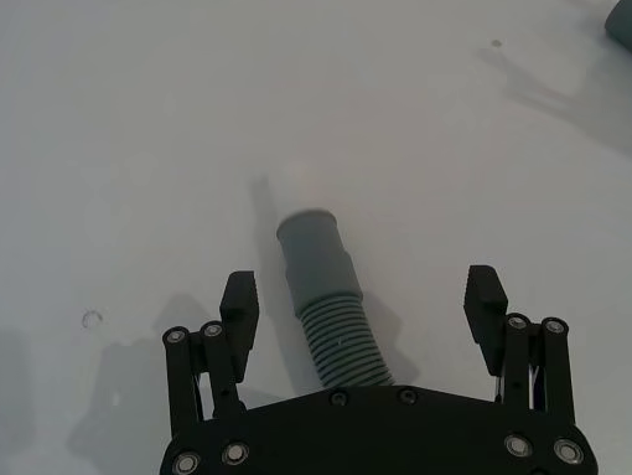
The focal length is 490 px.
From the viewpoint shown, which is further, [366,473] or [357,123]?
[357,123]

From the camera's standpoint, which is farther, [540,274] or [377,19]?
[377,19]

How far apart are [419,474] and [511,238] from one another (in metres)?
0.154

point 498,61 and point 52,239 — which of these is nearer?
point 52,239

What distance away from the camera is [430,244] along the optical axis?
8.65 inches

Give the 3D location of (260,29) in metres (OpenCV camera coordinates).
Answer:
(-0.032, -0.122, 0.285)

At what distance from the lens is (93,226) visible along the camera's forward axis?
0.217 m

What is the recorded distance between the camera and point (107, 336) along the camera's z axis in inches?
7.54

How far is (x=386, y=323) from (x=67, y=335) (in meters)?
0.124

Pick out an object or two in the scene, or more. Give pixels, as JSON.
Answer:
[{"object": "smooth grey cuff", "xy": [312, 241]}]

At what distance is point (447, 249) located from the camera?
219 mm

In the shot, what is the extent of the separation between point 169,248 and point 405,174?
0.380ft

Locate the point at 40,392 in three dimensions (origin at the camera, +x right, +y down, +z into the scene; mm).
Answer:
(-98, 55, 179)

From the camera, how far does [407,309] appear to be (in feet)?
0.671

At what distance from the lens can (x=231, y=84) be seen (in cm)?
26.4

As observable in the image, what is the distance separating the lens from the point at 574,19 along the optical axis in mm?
292

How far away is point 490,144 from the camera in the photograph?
0.812 feet

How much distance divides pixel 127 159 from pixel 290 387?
133 millimetres
